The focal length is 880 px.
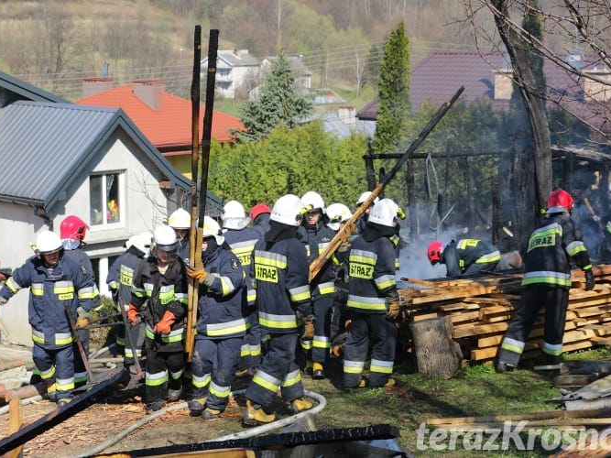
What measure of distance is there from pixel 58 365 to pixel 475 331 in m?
4.60

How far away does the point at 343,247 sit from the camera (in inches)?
425

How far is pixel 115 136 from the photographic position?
20.2 meters

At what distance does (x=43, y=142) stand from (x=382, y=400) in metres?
13.3

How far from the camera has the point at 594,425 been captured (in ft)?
24.0

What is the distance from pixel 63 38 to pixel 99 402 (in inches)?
2576

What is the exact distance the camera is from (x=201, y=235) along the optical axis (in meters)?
8.34

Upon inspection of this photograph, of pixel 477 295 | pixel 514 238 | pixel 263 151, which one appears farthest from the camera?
pixel 263 151

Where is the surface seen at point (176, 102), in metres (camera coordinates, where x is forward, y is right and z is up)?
(38.53, -5.67, 5.57)

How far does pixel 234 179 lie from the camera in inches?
1101

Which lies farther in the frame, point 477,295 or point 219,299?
point 477,295

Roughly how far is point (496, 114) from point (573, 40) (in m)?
20.2

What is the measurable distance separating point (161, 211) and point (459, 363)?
42.4 feet

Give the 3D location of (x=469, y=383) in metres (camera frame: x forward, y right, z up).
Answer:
(9.31, 1.75, -1.65)

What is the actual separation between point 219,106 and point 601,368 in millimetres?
57244

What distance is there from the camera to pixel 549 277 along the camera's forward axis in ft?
31.3

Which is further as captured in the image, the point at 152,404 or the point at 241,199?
the point at 241,199

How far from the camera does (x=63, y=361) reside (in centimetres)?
955

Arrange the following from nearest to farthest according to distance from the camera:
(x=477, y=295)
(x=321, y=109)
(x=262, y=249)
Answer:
(x=262, y=249), (x=477, y=295), (x=321, y=109)

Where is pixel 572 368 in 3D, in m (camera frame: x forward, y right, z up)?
(9.09, 2.79, -1.46)

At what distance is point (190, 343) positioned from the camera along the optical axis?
8.78m

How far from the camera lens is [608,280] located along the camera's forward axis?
10.8 m

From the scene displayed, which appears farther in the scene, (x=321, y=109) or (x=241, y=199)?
(x=321, y=109)
